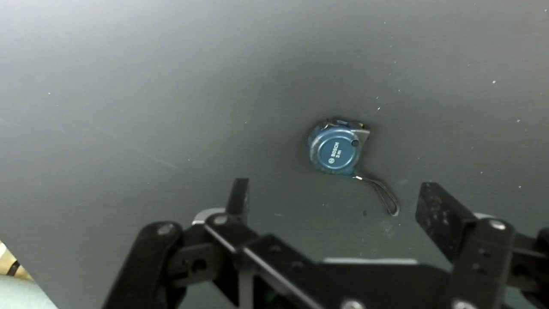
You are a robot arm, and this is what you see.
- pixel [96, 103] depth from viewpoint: 367 millimetres
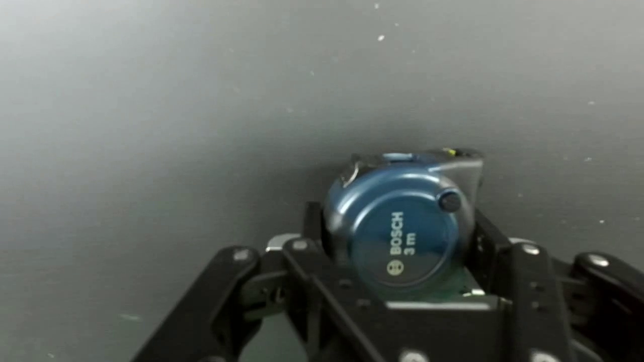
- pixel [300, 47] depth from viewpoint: 161 millimetres
